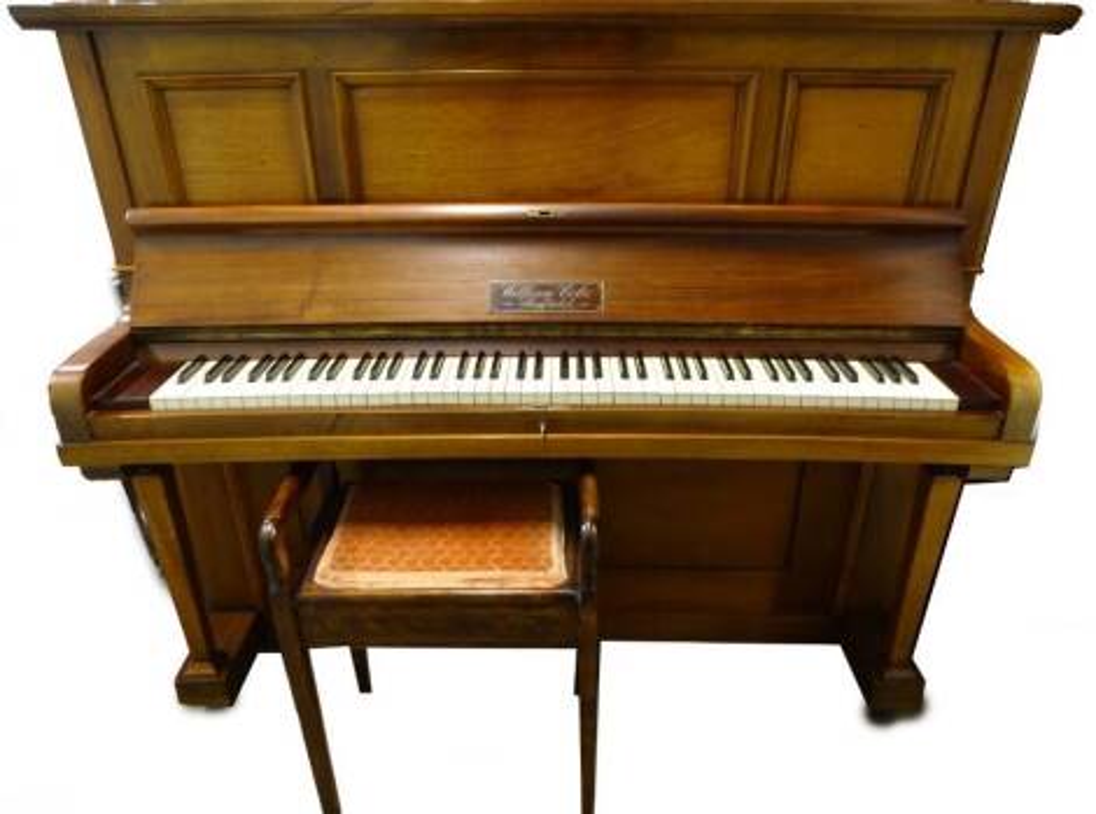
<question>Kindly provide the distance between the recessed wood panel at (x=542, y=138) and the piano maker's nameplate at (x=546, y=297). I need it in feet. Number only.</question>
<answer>0.8</answer>
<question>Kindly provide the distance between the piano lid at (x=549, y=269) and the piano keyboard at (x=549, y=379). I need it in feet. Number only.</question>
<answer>0.6</answer>
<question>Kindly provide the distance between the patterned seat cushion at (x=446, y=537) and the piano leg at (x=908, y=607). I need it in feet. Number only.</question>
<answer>2.6</answer>
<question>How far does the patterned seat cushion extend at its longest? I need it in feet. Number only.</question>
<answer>1.1</answer>
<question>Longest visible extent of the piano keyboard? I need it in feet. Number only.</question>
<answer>3.8</answer>
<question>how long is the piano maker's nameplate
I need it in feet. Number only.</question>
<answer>0.5</answer>
